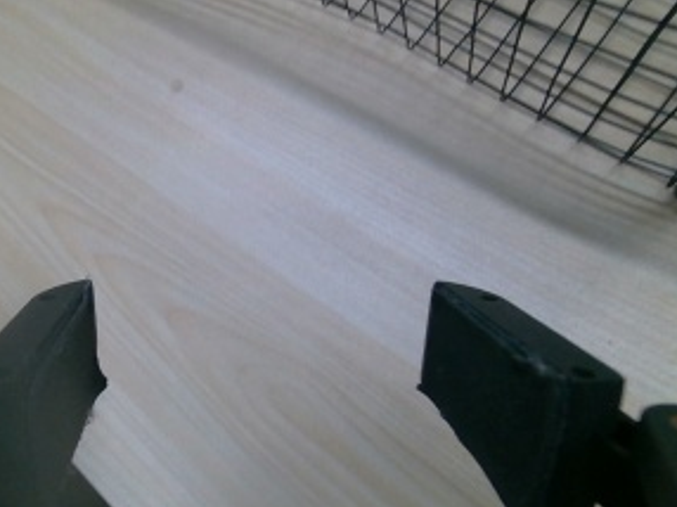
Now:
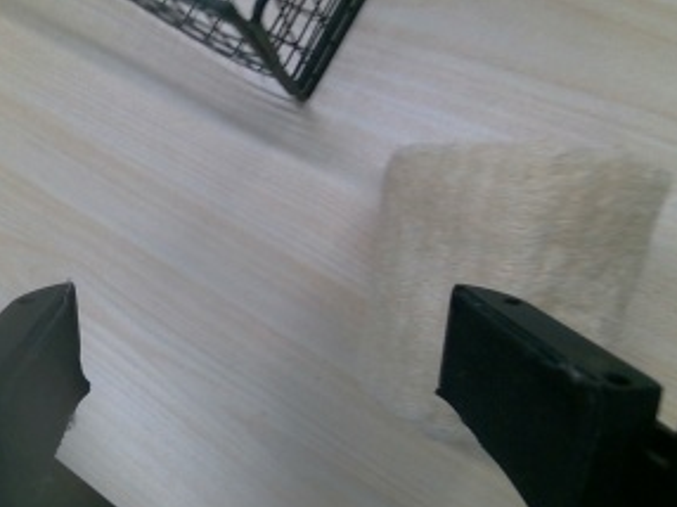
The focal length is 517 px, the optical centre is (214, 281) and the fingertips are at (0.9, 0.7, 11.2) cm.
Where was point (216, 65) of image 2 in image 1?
[547, 151]
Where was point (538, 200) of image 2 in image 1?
out of view
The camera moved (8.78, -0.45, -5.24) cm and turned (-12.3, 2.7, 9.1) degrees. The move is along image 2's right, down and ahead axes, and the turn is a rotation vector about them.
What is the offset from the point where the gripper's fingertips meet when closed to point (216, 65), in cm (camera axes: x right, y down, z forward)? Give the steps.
Match in image 1: (547, 151)
Lens distortion: small
With the camera's turn undone = (547, 151) rotated by (12.3, -2.7, -9.1) degrees = (507, -24)
Disparity in x = 507 - 216 = 291 px
Pixels from centre = 507 - 214 = 293 px
Depth = (focal length * move right - pixels from centre * move ahead) / disparity = (517 * 8.78 - 293 * (-5.24)) / 291 = (4539.26 - (-1535.32)) / 291 = 6074.58 / 291 = 20.9 cm
Right of the camera = (x - centre x) * depth / focal length = (216 - 214) * 20.9 / 517 = 0.1 cm
Down from the camera = (y - centre y) * depth / focal length = (65 - 281) * 20.9 / 517 = -8.7 cm
From the fingertips = (right, down, depth) - fingertips = (0.1, -8.7, 20.9) - (0.9, 0.7, 11.2) = (-0.8, -9.4, 9.7) cm
Would closing now pinch that exact spot? no
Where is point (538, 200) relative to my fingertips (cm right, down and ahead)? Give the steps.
Match in image 1: out of view, so can't triangulate
Estimated depth ≈ 11.8 cm
Right of the camera = (x - centre x) * depth / focal length = (538 - 214) * 11.8 / 517 = 7.4 cm
Down from the camera = (y - centre y) * depth / focal length = (200 - 281) * 11.8 / 517 = -1.8 cm
From the fingertips = (right, down, depth) - fingertips = (7.4, -1.8, 11.8) - (0.9, 0.7, 11.2) = (6.5, -2.5, 0.6) cm
Would closing now pinch that exact spot? no
